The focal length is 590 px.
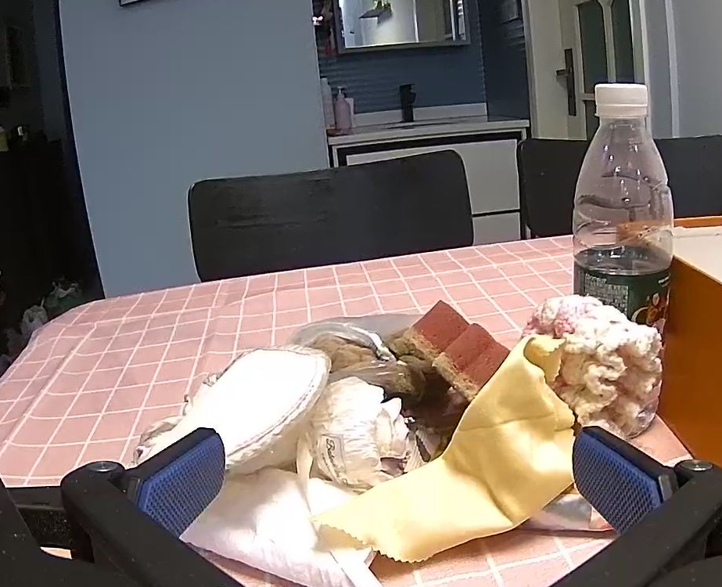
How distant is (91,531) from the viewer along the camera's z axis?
0.272ft

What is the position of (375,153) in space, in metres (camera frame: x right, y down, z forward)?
(0.050, -0.527, 2.174)

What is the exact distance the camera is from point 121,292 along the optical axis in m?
2.145

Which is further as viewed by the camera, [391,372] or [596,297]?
[391,372]

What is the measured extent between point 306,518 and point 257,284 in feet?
1.598

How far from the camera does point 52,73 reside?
3481 mm

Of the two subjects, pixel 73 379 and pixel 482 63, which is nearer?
pixel 73 379

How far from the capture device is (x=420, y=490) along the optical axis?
1.035ft

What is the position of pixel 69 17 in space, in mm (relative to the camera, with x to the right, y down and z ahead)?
(-1083, -999, 1779)

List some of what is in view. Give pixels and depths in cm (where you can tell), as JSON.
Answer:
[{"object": "yellow cloth", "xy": [497, 462], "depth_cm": 30.5}, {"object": "clear plastic water bottle", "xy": [621, 210]}]

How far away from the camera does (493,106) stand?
255.6 cm

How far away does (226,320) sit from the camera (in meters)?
0.665

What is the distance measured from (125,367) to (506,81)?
220.2 cm

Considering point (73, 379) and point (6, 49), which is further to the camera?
point (6, 49)

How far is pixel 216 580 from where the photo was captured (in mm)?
69

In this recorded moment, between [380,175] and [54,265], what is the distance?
3056mm

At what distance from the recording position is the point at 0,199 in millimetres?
2692

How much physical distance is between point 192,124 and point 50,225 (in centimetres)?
181.6
